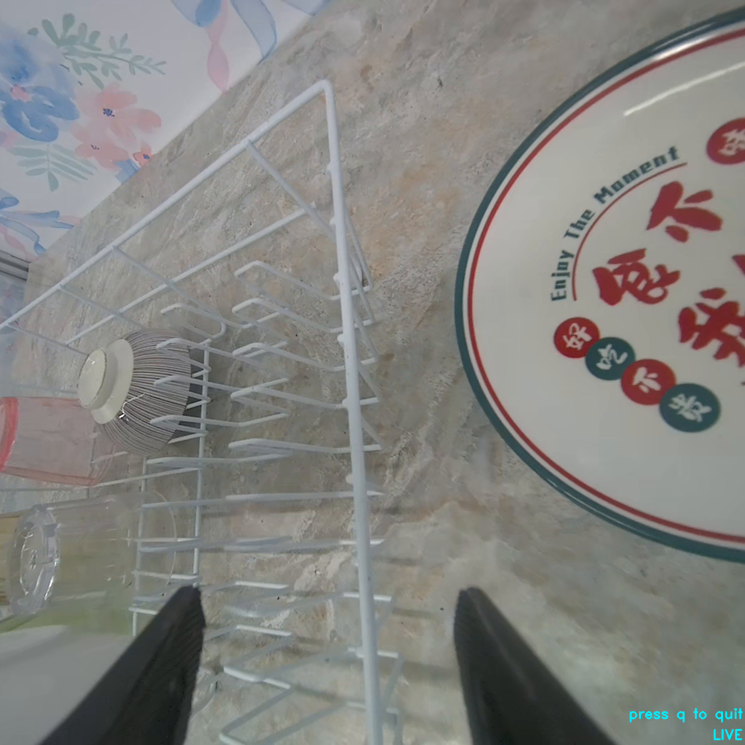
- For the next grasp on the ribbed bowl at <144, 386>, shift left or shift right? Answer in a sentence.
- With the gripper as reference, the ribbed bowl at <144, 386> sits to the left.
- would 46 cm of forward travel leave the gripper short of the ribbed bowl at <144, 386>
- no
